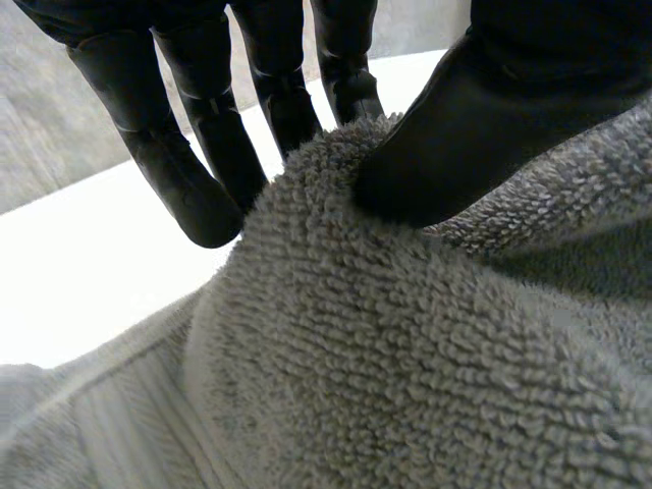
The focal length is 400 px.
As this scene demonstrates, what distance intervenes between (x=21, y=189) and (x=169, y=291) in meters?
0.322

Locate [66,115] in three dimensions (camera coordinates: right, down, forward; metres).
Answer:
(-0.340, -0.173, 0.518)

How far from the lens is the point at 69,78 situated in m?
0.512

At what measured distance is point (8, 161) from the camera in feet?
1.592

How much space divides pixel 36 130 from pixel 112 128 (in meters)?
0.091

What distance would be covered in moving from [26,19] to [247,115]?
11.87 inches

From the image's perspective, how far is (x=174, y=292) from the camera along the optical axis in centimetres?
33.4

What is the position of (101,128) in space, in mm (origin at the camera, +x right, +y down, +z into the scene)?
(-312, -165, 549)

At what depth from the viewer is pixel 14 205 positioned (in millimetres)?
498

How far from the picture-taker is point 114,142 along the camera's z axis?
0.565 m

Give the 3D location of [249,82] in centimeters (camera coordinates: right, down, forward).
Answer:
(-13.6, -29.0, 69.6)

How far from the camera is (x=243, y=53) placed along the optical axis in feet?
2.218

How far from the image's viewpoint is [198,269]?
1.169ft

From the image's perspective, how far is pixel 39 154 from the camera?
1.660 feet

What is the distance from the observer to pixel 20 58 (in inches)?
18.67
